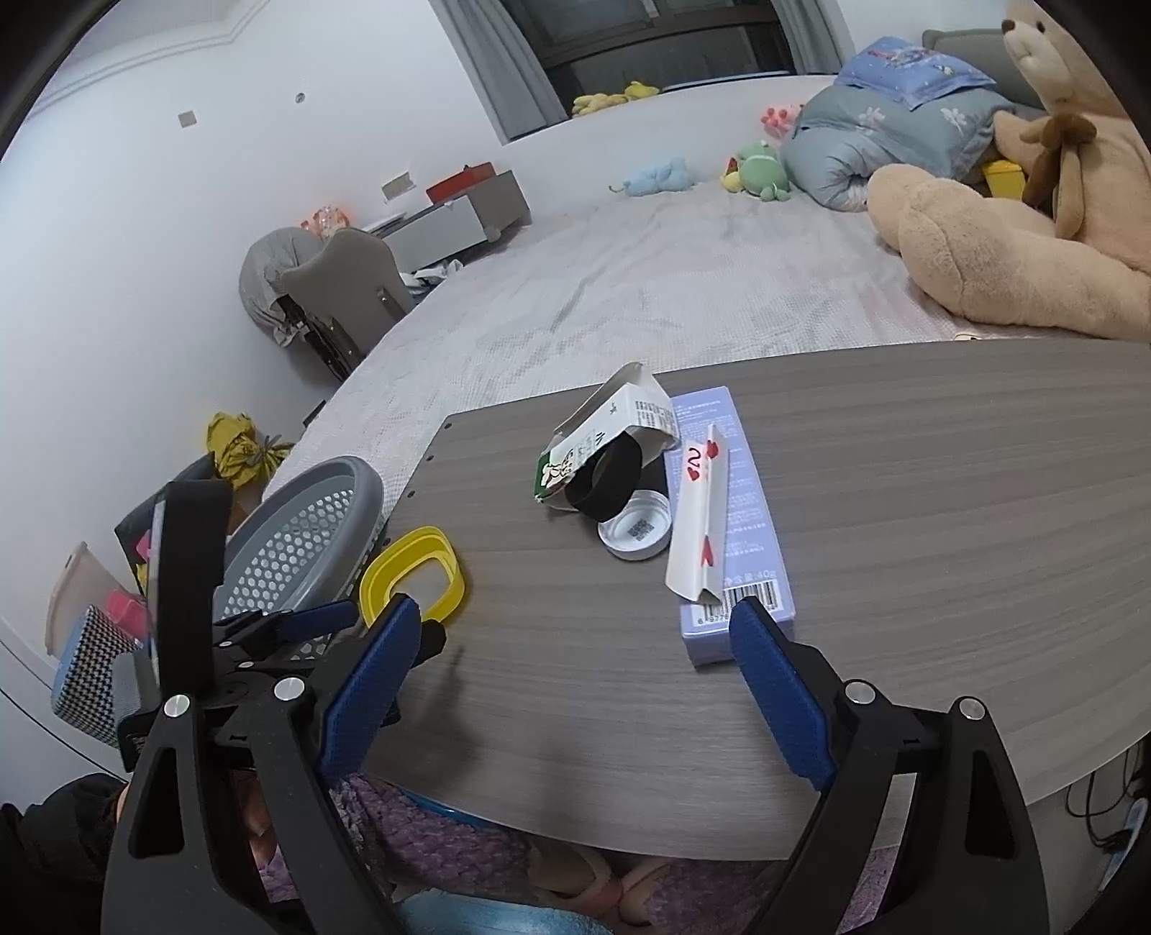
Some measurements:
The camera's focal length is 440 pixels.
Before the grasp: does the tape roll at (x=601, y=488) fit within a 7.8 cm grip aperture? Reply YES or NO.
YES

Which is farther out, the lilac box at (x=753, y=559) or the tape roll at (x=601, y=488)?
tape roll

